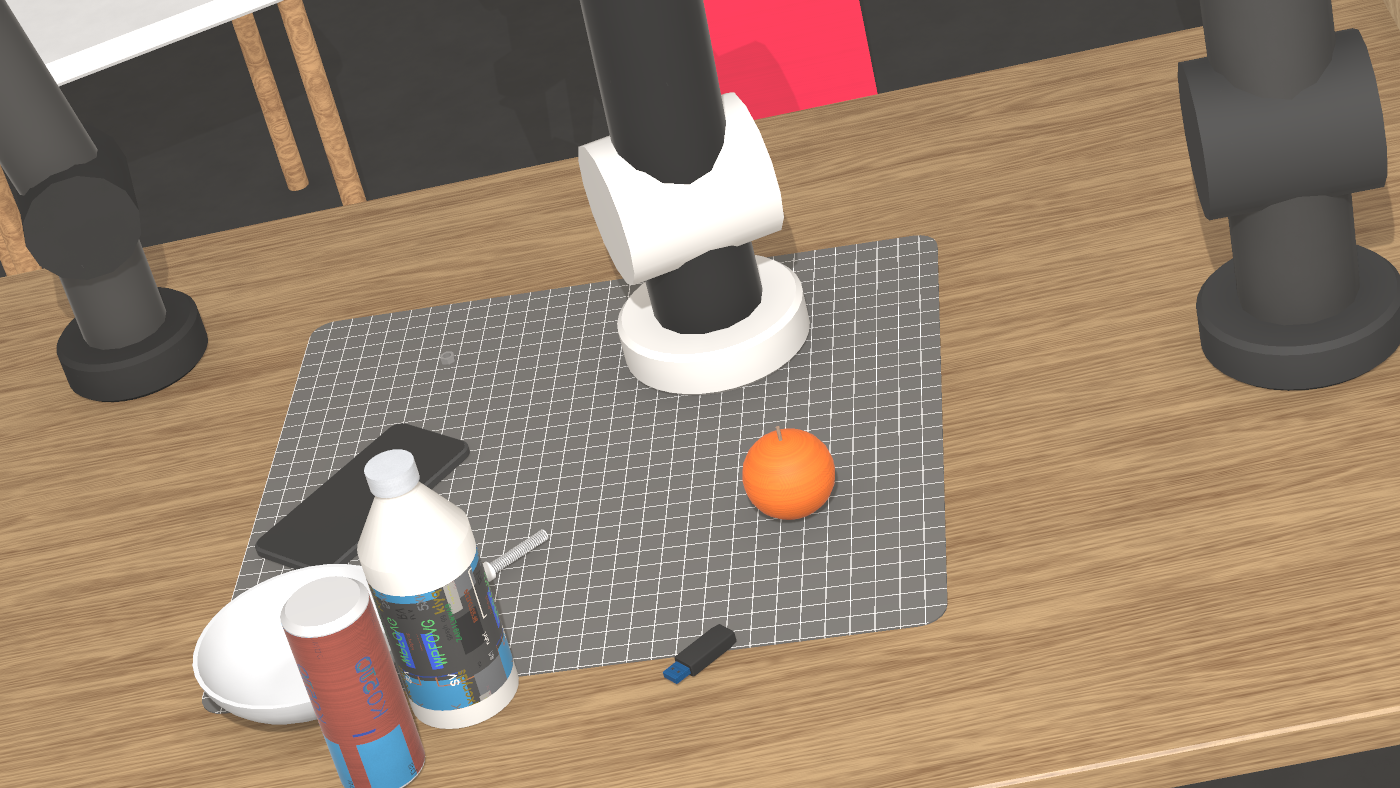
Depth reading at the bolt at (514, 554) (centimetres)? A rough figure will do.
Approx. 184 cm

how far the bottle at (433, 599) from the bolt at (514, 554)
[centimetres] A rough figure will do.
Approx. 18 cm

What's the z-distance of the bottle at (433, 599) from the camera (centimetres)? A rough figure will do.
Approx. 166 cm

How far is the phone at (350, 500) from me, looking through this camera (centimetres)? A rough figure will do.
Approx. 193 cm

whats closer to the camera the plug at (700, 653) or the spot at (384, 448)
The plug at (700, 653)

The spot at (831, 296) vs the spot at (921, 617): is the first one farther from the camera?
Yes

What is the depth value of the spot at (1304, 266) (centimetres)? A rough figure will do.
Approx. 180 cm

